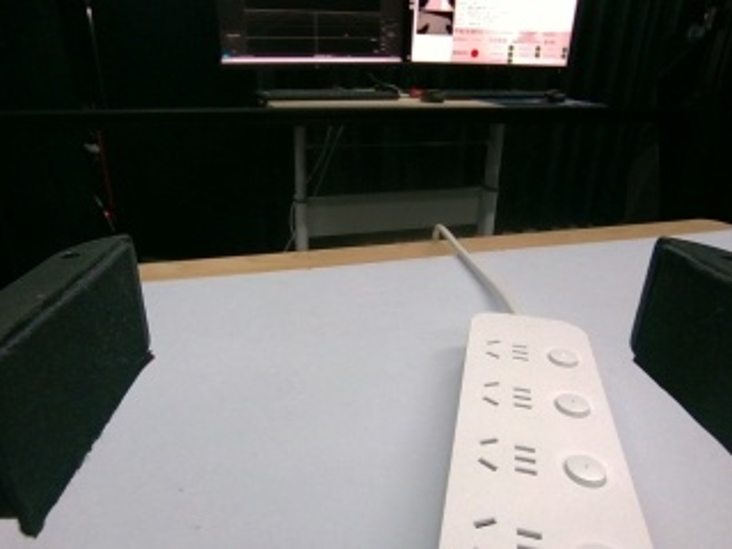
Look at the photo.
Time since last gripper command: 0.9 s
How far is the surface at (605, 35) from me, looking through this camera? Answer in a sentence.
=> The camera is separated from the surface at (605, 35) by 7.0 ft.
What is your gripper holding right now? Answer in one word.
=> Nothing
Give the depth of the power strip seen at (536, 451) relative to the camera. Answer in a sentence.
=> The power strip seen at (536, 451) sits 0.7 ft from the camera.
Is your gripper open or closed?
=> My gripper is open.
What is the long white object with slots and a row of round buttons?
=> It is a power strip.
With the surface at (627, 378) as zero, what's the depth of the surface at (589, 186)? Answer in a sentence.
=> Seen from the camera, the surface at (589, 186) lies further off than the surface at (627, 378) by about 7.4 ft.
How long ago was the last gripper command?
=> 0.9 s ago
